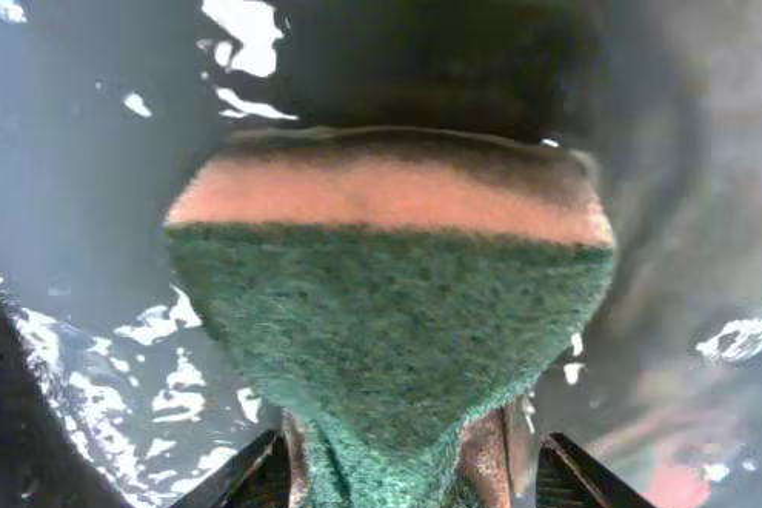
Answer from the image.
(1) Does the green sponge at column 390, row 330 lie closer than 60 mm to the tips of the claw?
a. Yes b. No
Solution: a.
